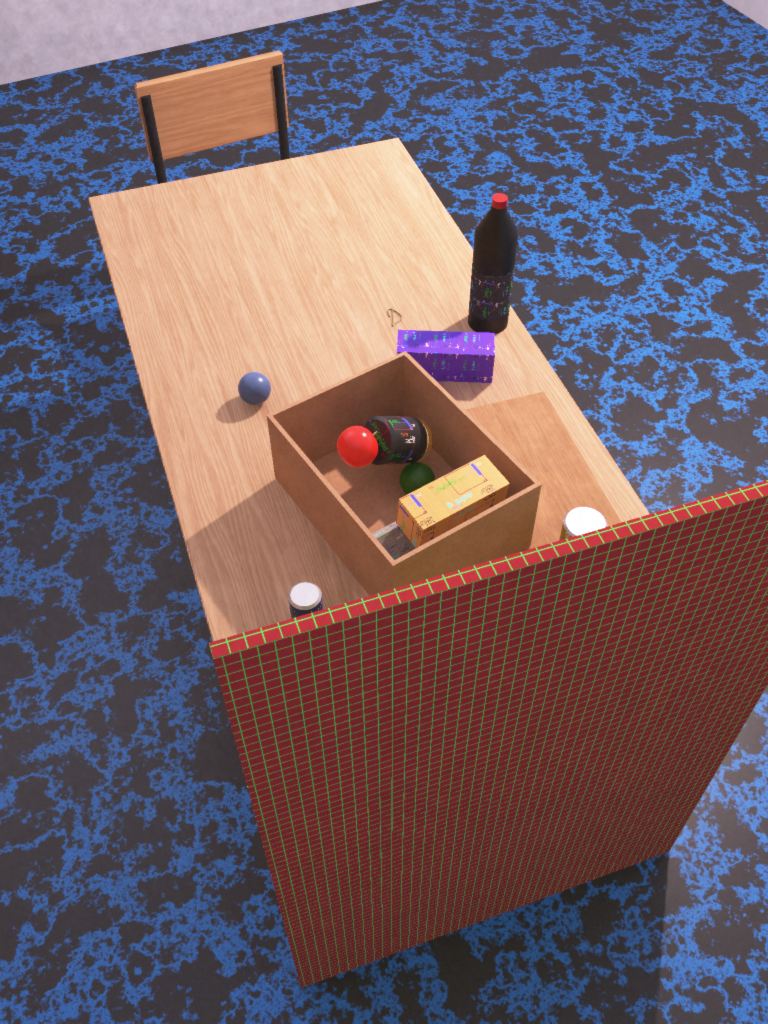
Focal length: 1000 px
depth to the ball at <254, 388> - 1.98 meters.
estimated depth of the bottle at <493, 269> - 2.03 meters.
the jar at <399, 439> camera range - 1.76 meters.
the box at <450, 501> z-depth - 1.65 meters.
foreground pick, point <441, 472> vs point <444, 302> - Point <441, 472>.
est. distance point <60, 854> to the jar at <399, 439> - 1.24 meters.
